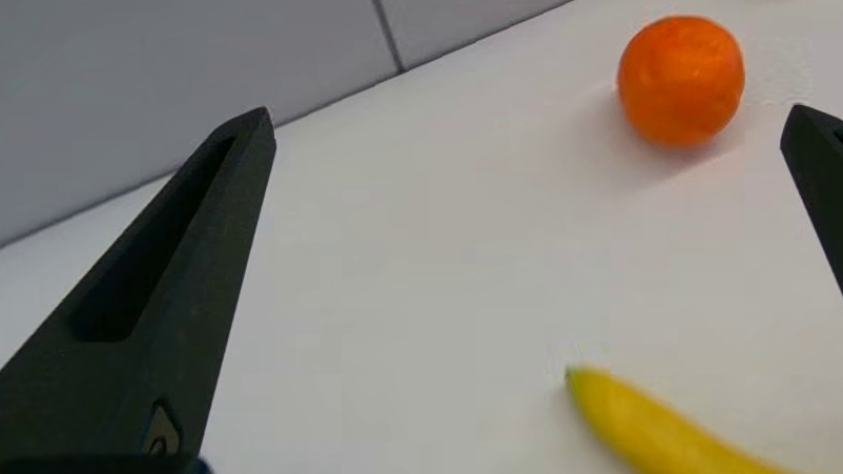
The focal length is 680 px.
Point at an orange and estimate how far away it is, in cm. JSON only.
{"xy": [679, 75], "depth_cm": 38.6}
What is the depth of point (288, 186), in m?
0.46
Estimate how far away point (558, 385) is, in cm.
37.0
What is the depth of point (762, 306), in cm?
37.9
